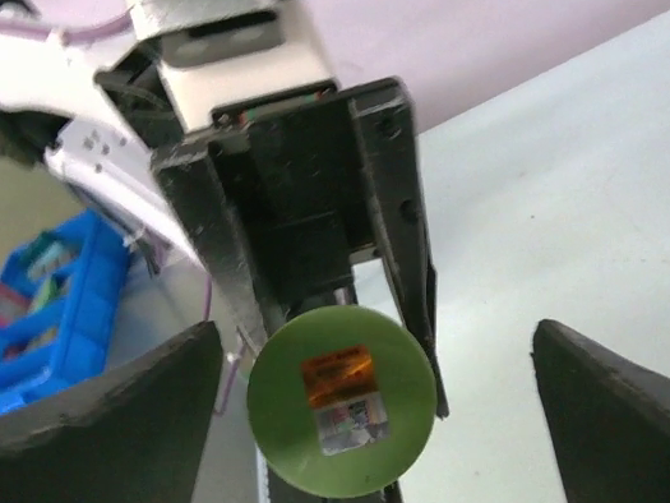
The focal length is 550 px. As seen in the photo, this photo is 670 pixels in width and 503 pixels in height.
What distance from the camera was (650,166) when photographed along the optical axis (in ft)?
1.857

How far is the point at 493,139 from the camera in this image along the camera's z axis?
28.06 inches

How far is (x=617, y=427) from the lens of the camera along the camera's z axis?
0.297ft

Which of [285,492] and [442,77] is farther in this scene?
[442,77]

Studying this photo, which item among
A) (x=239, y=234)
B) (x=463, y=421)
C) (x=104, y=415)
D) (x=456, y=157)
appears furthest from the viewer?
(x=456, y=157)

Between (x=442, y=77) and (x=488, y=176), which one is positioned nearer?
(x=488, y=176)

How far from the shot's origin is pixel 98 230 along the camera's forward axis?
35.64 inches

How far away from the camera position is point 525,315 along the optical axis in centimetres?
52.7

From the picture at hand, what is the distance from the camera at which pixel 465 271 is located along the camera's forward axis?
23.58 inches

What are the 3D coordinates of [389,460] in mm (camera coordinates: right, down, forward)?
(14, 53, 136)

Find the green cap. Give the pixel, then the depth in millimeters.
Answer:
(341, 401), 138 millimeters

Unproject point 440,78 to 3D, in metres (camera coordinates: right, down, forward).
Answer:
(0.154, -0.249, 0.789)

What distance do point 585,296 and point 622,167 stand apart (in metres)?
0.173

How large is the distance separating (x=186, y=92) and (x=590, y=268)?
0.450 meters

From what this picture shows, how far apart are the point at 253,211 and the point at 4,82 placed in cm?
30.0

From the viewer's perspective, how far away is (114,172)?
50.7cm

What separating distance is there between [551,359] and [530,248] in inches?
18.81

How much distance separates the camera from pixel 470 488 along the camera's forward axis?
1.481 ft

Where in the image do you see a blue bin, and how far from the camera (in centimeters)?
[26, 328], 87.4 centimeters
